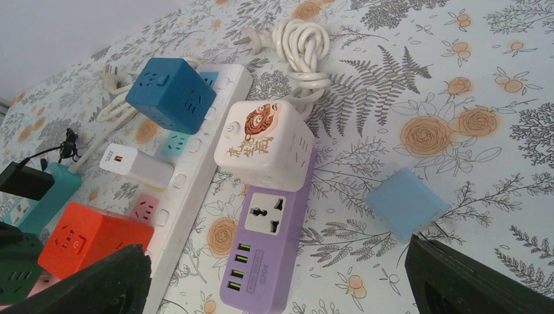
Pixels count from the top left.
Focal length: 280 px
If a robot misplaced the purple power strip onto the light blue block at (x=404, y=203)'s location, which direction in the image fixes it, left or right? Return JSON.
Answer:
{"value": "left"}
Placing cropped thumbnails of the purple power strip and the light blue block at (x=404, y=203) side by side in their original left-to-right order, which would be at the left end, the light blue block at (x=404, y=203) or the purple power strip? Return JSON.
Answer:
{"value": "the purple power strip"}
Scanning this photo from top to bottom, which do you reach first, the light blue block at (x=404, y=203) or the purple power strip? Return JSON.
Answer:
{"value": "the light blue block"}
